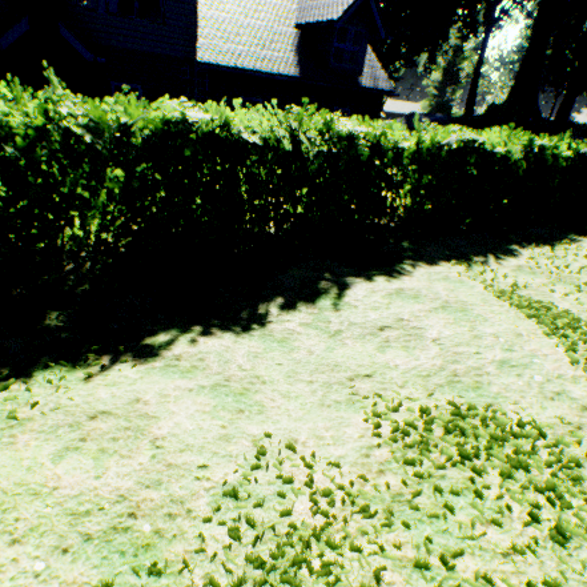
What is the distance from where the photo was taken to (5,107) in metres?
5.23

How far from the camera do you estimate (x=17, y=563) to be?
7.66 feet

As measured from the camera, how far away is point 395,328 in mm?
6219

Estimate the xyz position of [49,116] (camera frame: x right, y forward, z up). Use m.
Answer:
(-3.02, 5.30, 2.15)

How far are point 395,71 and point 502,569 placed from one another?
78.0 metres

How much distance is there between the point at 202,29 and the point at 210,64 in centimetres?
174

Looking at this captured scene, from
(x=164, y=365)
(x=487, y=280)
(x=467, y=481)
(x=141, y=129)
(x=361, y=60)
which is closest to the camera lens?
(x=467, y=481)

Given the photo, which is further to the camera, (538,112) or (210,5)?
(538,112)

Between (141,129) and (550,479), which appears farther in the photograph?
(141,129)

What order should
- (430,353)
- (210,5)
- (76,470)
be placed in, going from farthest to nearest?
(210,5), (430,353), (76,470)

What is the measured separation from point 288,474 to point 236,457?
1.48 ft

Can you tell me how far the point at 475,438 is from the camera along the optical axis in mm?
4029

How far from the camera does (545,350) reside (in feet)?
19.2

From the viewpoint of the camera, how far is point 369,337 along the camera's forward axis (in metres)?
6.00

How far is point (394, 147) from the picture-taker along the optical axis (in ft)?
30.7

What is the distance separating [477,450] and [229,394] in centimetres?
237

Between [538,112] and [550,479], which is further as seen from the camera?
[538,112]

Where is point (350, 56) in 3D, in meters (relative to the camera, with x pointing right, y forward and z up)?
(2.48, 21.57, 10.71)

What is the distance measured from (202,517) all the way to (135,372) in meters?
2.13

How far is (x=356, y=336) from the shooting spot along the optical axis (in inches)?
237

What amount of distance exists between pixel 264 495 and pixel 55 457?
5.80 feet

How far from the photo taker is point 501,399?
4862mm

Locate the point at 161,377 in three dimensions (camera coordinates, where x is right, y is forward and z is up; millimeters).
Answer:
(-1432, 4409, -921)
